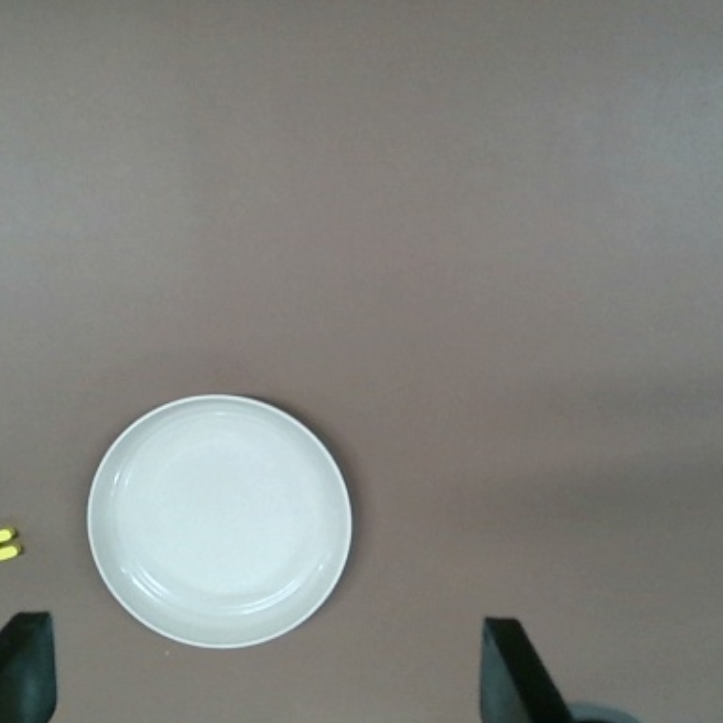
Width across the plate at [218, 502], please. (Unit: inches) Around 7.7 in
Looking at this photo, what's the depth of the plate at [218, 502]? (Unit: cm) Around 56.0 cm
